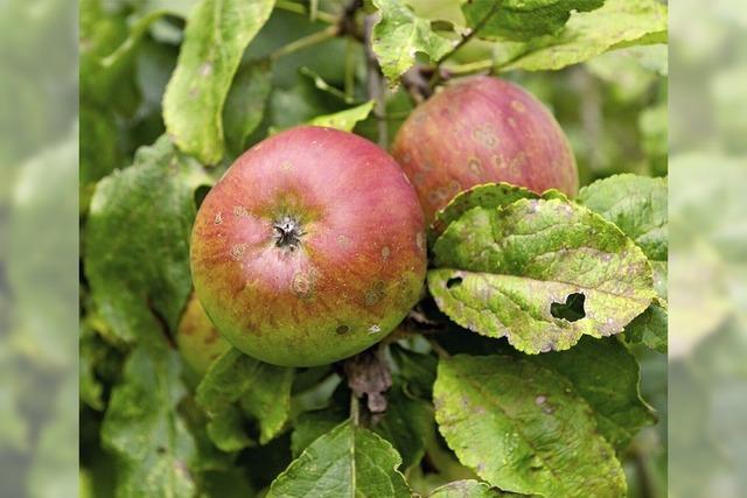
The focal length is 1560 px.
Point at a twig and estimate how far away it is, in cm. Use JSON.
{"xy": [375, 82], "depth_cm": 58.4}
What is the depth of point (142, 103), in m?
0.661
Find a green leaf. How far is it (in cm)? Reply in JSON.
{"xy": [538, 274], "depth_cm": 47.4}
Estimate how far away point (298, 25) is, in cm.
63.7
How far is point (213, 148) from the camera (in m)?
0.546
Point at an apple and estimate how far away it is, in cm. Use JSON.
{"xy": [309, 247], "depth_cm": 46.0}
